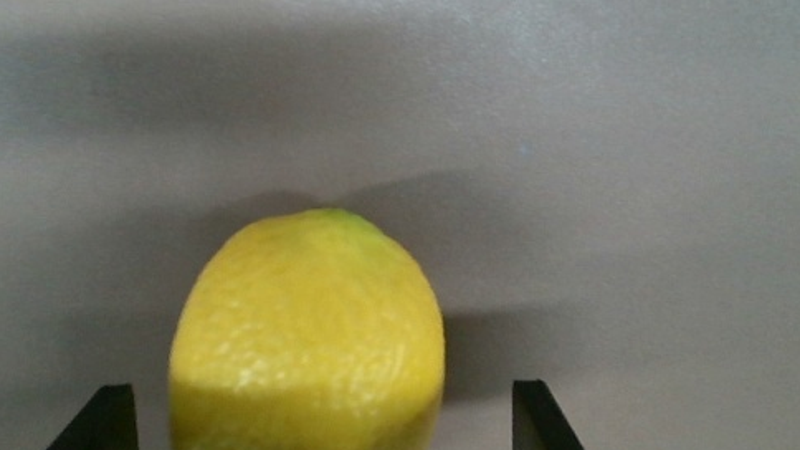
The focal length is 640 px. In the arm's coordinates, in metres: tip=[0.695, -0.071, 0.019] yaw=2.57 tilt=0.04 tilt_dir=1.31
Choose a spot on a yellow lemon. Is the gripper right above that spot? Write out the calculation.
Yellow lemon: at (306, 379)
Going straight down, the gripper lands at: (325, 391)
Error right in the picture ~ -0.001 m
Error up in the picture ~ 0.022 m
Picture right, in the arm's axes = (cos(yaw), sin(yaw)) = (cos(2.57), sin(2.57)) = (-0.841, 0.541)
Picture up, in the arm's axes = (-sin(yaw), cos(yaw)) = (-0.541, -0.841)
Move = error right * picture right + error up * picture up = -0.001 * (-0.841, 0.541) + 0.022 * (-0.541, -0.841) = (-0.011, -0.019) m
Goal = tip + move = (0.695, -0.071) + (-0.011, -0.019) = (0.684, -0.090) m
Length of the move = sqrt((-0.011)**2 + (-0.019)**2) = 0.022 m
Lined up (within 0.02 m)? 0.022 >= 0.02, so no
